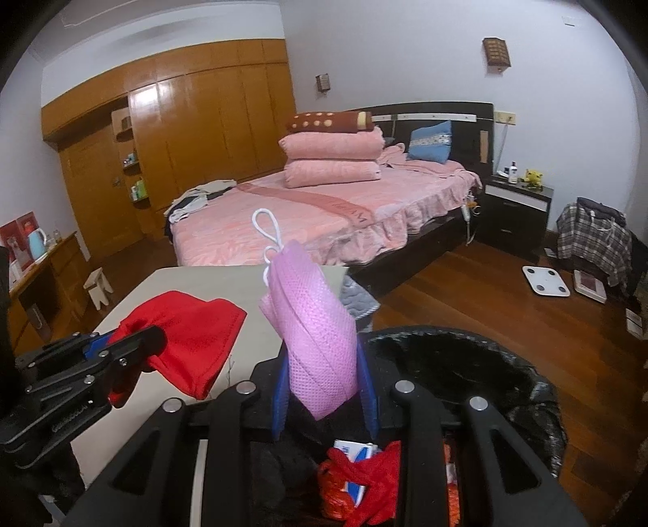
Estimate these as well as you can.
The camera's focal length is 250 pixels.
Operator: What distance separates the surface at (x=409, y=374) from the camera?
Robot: Approximately 32.5 cm
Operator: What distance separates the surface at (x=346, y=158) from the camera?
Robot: Approximately 135.4 cm
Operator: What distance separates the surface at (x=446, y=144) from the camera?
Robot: Approximately 150.6 cm
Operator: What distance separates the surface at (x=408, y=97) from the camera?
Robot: Approximately 177.8 cm
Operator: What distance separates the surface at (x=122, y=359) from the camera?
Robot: Approximately 10.3 cm
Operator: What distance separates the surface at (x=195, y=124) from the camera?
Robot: Approximately 244.9 cm
